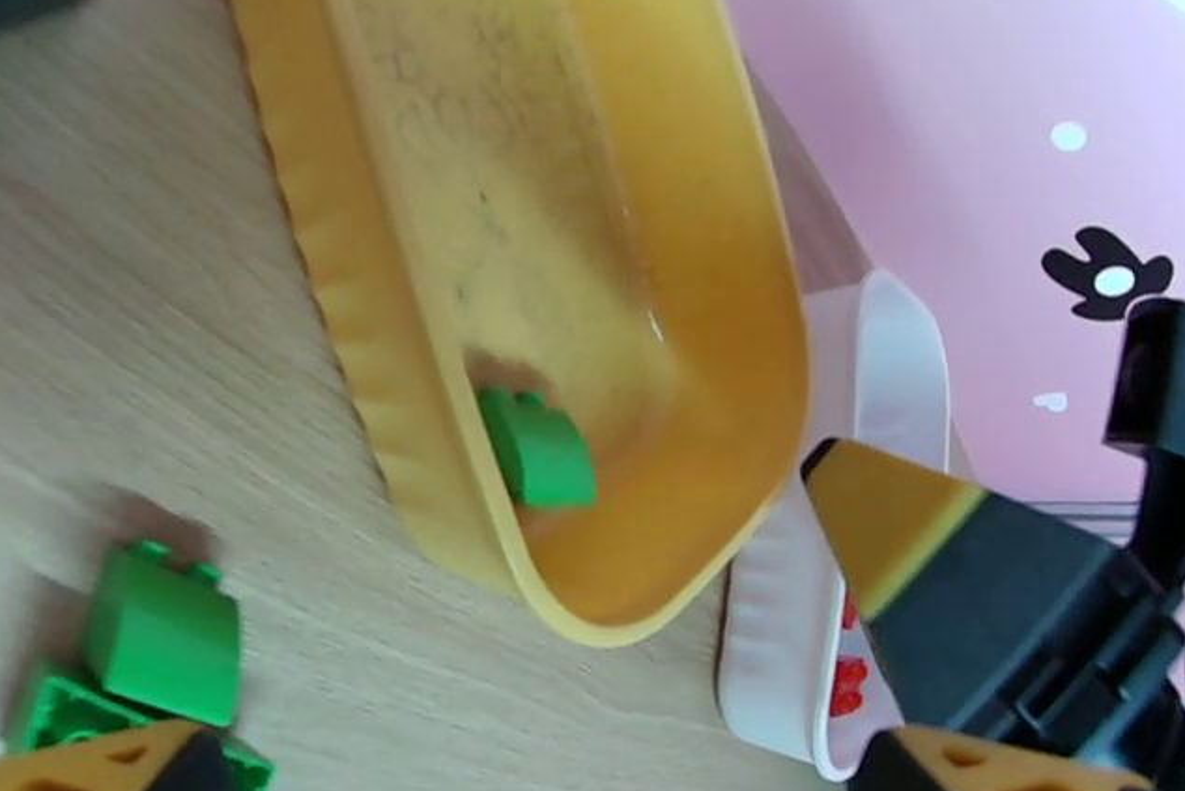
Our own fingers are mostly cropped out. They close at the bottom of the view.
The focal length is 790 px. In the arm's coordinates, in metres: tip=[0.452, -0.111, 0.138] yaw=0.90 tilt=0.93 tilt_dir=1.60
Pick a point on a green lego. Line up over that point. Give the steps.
Green lego: at (159, 644)
Spot straight below the gripper: (221, 631)
Gap right in the picture ≈ -0.016 m
Gap up in the picture ≈ -0.001 m
Picture right, in the arm's axes = (cos(yaw), sin(yaw)) = (cos(0.90), sin(0.90)) = (0.622, 0.783)
Picture up, in the arm's axes = (-sin(yaw), cos(yaw)) = (-0.783, 0.622)
Move = gap right * picture right + gap up * picture up = -0.016 * (0.622, 0.783) + (-0.001) * (-0.783, 0.622) = (-0.009, -0.013) m
Target = tip + move = (0.452, -0.111) + (-0.009, -0.013) = (0.443, -0.124) m
Distance to move = sqrt((-0.009)^2 + (-0.013)^2) = 0.016 m
Lined up before the move (within 0.02 m)? 0.016 < 0.02, so yes
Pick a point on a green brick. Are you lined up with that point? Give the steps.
Green brick: at (60, 707)
Spot straight below the gripper: (221, 631)
Gap right in the picture ≈ -0.039 m
Gap up in the picture ≈ -0.017 m
Picture right, in the arm's axes = (cos(yaw), sin(yaw)) = (cos(0.90), sin(0.90)) = (0.622, 0.783)
Picture up, in the arm's axes = (-sin(yaw), cos(yaw)) = (-0.783, 0.622)
Move = gap right * picture right + gap up * picture up = -0.039 * (0.622, 0.783) + (-0.017) * (-0.783, 0.622) = (-0.011, -0.041) m
Target = tip + move = (0.452, -0.111) + (-0.011, -0.041) = (0.441, -0.152) m
Distance to move = sqrt((-0.011)^2 + (-0.041)^2) = 0.042 m
Lined up (within 0.02 m)? 0.042 >= 0.02, so no
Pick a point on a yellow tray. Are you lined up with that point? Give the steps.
Yellow tray: at (513, 122)
Spot straight below the gripper: (221, 631)
Gap right in the picture ≈ 0.107 m
Gap up in the picture ≈ 0.153 m
Picture right, in the arm's axes = (cos(yaw), sin(yaw)) = (cos(0.90), sin(0.90)) = (0.622, 0.783)
Picture up, in the arm's axes = (-sin(yaw), cos(yaw)) = (-0.783, 0.622)
Move = gap right * picture right + gap up * picture up = 0.107 * (0.622, 0.783) + 0.153 * (-0.783, 0.622) = (-0.053, 0.179) m
Target = tip + move = (0.452, -0.111) + (-0.053, 0.179) = (0.399, 0.068) m
Distance to move = sqrt((-0.053)^2 + 0.179^2) = 0.187 m
Lined up (within 0.02 m)? 0.187 >= 0.02, so no
